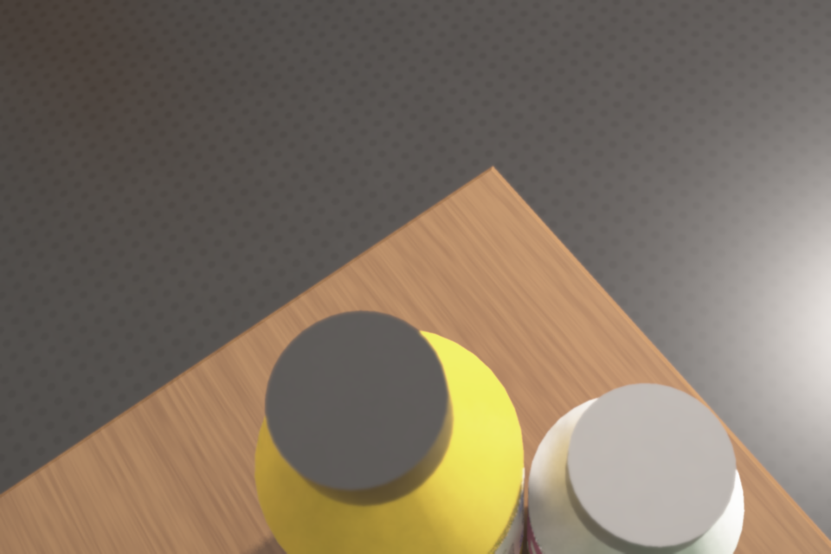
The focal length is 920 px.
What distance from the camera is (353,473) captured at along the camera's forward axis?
0.143 metres

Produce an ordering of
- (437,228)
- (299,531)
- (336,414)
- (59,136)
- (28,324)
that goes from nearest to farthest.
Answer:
(336,414)
(299,531)
(437,228)
(28,324)
(59,136)

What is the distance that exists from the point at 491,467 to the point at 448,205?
14.5cm

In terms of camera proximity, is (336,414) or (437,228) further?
(437,228)

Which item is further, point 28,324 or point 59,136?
point 59,136

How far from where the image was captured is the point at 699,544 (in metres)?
0.176

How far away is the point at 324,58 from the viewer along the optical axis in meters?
1.236

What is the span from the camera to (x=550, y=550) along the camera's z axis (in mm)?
189

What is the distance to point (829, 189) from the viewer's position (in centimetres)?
107.5

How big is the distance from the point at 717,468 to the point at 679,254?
93.0cm

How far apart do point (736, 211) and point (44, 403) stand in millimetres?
833

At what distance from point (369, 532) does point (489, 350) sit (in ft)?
0.408

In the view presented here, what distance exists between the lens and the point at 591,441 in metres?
0.171

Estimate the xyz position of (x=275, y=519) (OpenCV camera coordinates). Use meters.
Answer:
(-0.027, 0.046, 0.175)

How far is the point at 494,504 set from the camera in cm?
17.1

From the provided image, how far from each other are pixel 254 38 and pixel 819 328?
805mm

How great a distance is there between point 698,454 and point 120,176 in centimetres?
112.2

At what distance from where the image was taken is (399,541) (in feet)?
0.532

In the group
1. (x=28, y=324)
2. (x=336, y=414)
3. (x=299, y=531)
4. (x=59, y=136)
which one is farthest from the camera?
(x=59, y=136)

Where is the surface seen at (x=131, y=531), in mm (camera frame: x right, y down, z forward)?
(-82, 74, 267)

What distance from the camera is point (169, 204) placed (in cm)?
116.4

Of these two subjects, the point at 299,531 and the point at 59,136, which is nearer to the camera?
the point at 299,531

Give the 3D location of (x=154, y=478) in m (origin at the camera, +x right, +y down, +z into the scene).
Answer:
(-0.077, 0.060, 0.273)
